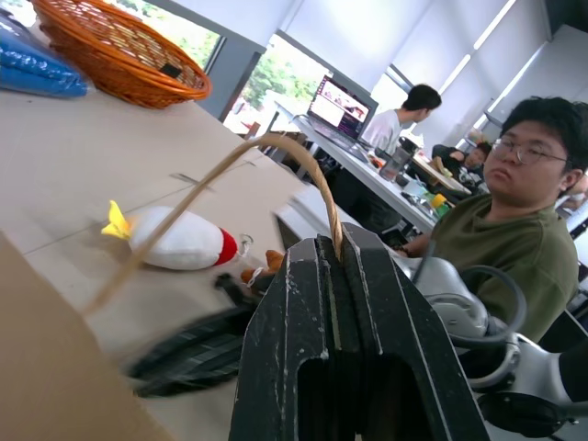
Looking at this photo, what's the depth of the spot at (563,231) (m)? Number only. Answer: 0.801
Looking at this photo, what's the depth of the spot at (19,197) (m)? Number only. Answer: 0.284
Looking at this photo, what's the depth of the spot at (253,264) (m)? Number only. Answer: 0.391
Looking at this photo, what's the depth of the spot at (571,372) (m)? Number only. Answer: 0.272
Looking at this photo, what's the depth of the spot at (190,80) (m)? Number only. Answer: 0.638
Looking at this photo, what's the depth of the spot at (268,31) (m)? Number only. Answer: 1.260
